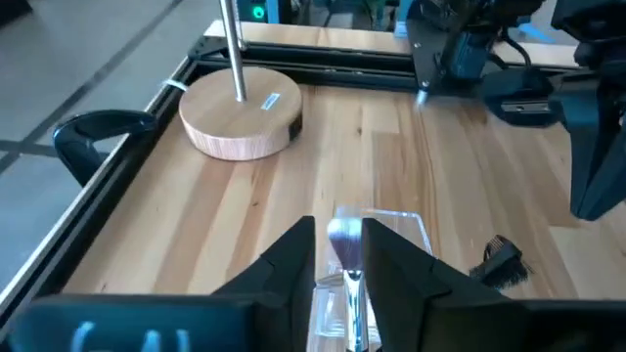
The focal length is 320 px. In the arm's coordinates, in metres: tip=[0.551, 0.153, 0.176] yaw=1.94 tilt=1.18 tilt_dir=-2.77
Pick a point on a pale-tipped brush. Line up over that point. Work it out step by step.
Pale-tipped brush: at (343, 243)
Where the gripper would land: (341, 273)
Gap right in the picture ≈ 0.002 m
Gap up in the picture ≈ 0.010 m
Picture right, in the arm's axes = (cos(yaw), sin(yaw)) = (cos(1.94), sin(1.94)) = (-0.361, 0.933)
Picture up, in the arm's axes = (-sin(yaw), cos(yaw)) = (-0.933, -0.361)
Move = gap right * picture right + gap up * picture up = 0.002 * (-0.361, 0.933) + 0.010 * (-0.933, -0.361) = (-0.010, -0.002) m
Goal = tip + move = (0.551, 0.153) + (-0.010, -0.002) = (0.541, 0.151) m
Distance to move = sqrt((-0.010)^2 + (-0.002)^2) = 0.010 m
Already lined up (within 0.02 m)? 0.010 < 0.02, so yes
